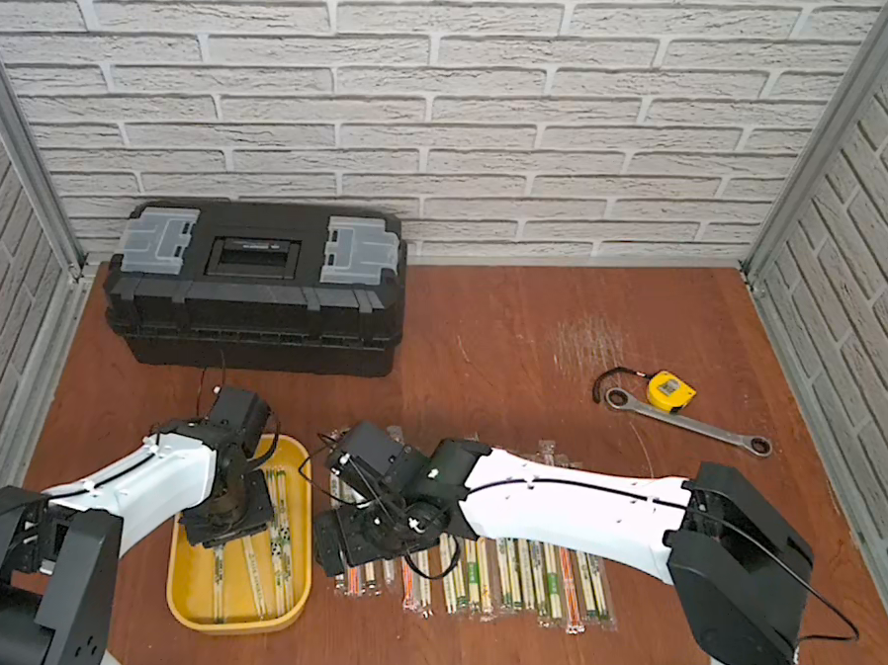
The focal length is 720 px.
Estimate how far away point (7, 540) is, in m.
0.471
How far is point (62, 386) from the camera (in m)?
1.070
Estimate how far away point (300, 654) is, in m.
0.834
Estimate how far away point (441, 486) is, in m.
0.616
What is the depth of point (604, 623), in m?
0.853
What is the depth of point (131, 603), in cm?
86.8
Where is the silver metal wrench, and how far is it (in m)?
(622, 400), 1.053 m
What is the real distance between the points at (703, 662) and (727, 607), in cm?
44.8
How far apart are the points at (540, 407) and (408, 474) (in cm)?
42.7
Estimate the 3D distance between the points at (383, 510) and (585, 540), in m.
0.234
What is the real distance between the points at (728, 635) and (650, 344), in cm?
69.6
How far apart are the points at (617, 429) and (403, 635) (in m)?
0.423
